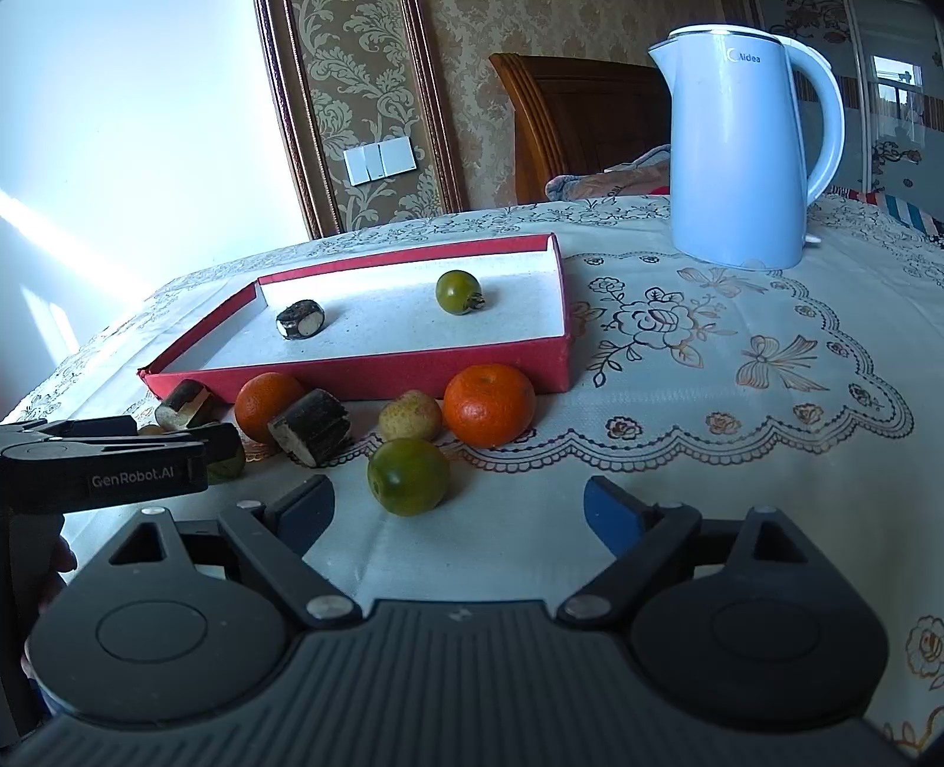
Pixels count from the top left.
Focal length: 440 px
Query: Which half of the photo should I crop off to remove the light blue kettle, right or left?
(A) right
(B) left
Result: A
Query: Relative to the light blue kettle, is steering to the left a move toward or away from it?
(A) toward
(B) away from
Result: B
